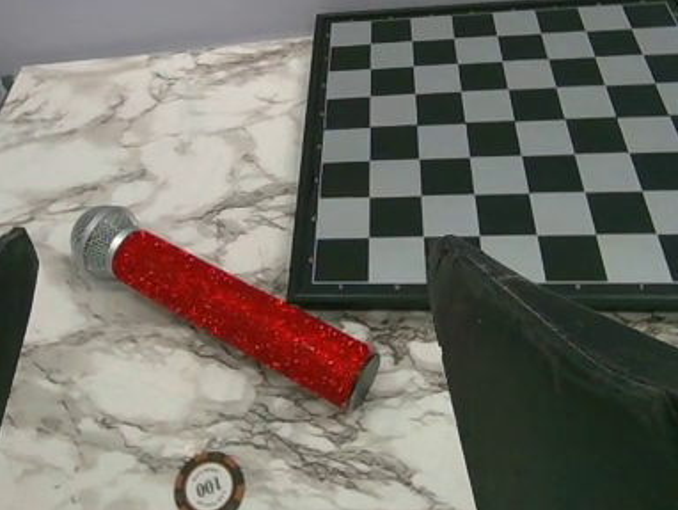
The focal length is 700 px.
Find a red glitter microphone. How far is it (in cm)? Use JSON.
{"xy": [263, 326], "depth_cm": 41.4}
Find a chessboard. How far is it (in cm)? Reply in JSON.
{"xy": [575, 137], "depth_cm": 49.5}
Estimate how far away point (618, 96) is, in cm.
51.7
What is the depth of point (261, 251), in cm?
49.8
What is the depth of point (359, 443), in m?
0.390
